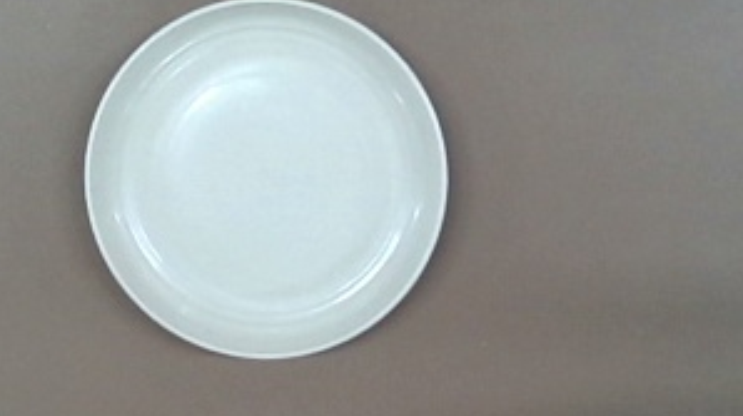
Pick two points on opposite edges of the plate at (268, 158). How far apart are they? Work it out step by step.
Physical size ~ 19.7 cm
Edge pixels: (86, 178), (445, 178)
Size in the image = 445 - 86 = 359 px
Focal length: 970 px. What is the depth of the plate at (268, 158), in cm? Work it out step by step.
Depth = focal length * physical size / size in the image = 970 * 19.7 / 359 = 53.2 cm
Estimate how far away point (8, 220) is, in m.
0.555
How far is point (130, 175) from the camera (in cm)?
54.2
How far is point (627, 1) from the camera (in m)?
0.534
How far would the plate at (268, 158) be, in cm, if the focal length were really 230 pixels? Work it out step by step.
Depth = focal length * physical size / size in the image = 230 * 19.7 / 359 = 12.6 cm
